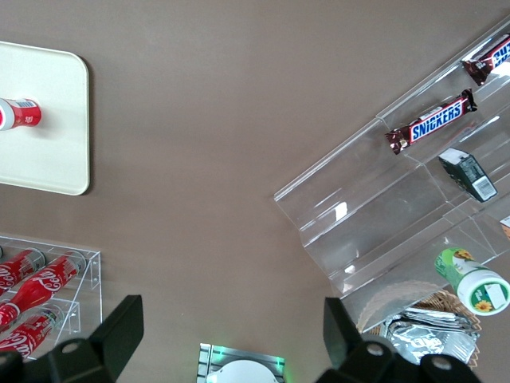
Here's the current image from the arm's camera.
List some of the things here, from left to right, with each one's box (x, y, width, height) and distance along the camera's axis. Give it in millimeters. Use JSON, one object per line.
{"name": "clear plastic display rack", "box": [274, 16, 236, 314], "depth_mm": 602}
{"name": "Snickers chocolate bar", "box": [386, 89, 91, 65], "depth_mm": 494}

